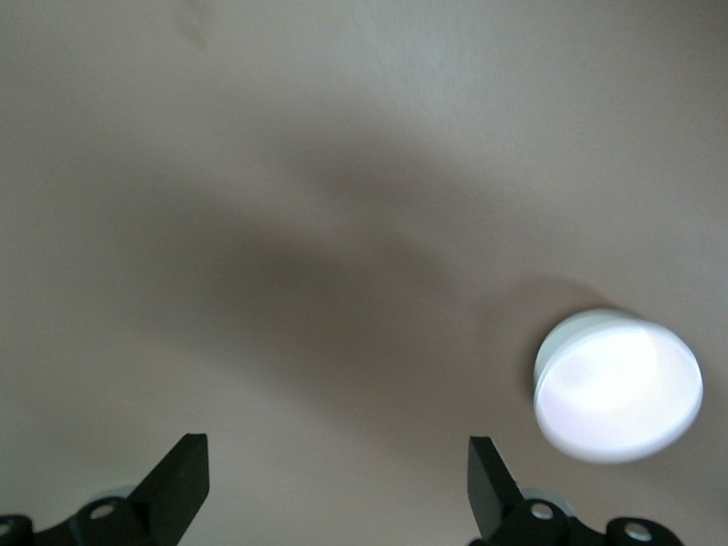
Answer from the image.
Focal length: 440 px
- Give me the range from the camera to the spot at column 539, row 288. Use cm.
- 35.6 centimetres
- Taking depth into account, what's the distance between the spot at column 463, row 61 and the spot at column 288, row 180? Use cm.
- 14.9 centimetres
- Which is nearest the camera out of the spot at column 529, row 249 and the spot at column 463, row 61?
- The spot at column 463, row 61
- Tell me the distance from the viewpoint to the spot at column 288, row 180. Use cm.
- 33.4 centimetres
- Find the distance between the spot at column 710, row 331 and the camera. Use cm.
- 36.1 centimetres
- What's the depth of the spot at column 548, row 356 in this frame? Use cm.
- 36.0 centimetres
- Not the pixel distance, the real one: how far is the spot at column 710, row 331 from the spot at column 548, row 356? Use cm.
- 13.6 centimetres
